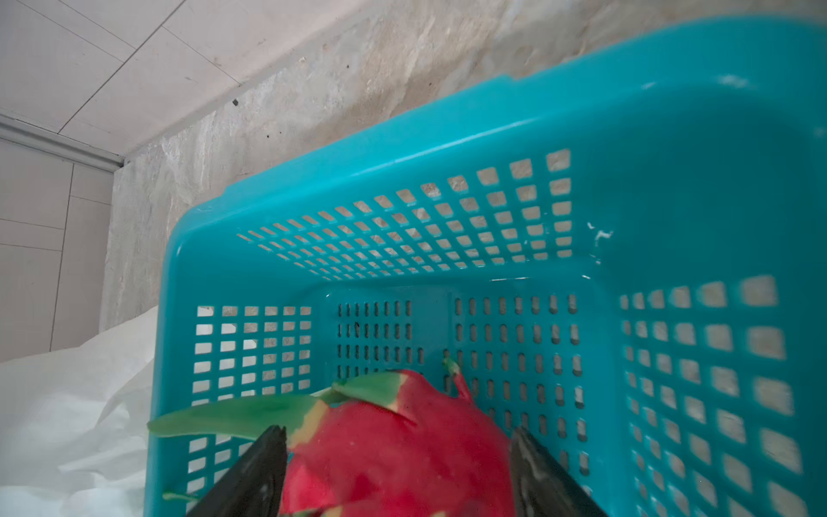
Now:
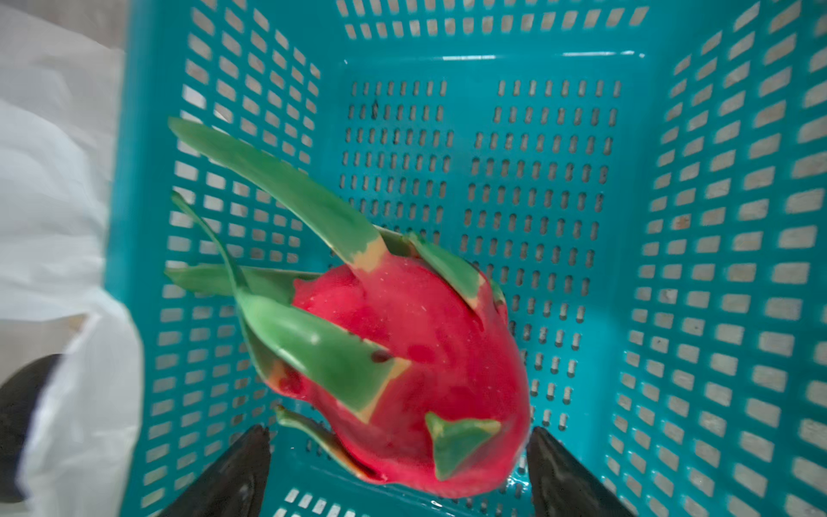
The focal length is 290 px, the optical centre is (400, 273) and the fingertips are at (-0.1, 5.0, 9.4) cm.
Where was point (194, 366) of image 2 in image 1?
out of view
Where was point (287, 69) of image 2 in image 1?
[278, 315]
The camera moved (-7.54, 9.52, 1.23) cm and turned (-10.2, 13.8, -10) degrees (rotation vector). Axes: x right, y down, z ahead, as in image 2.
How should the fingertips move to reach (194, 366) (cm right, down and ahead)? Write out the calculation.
Match in image 1: out of view, so can't triangulate
Depth by eye ≈ 15.3 cm
Right of the camera ≈ -10.9 cm
Down from the camera ≈ 4.5 cm
From the fingertips = (right, down, depth) - fingertips = (-10.9, 4.5, 15.3) - (-0.1, 5.0, 9.4) = (-10.8, -0.5, 5.9) cm
If I closed now, would that point be between the fingertips? no
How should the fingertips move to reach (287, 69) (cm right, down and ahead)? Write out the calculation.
Match in image 1: (278, 315)
Lens distortion: small, but non-square pixels can throw off triangulation
Depth by eye ≈ 17.4 cm
Right of the camera ≈ -6.8 cm
Down from the camera ≈ -11.6 cm
From the fingertips = (right, down, depth) - fingertips = (-6.8, -11.6, 17.4) - (-0.1, 5.0, 9.4) = (-6.7, -16.6, 8.0) cm
If I closed now, would that point be between the fingertips? no
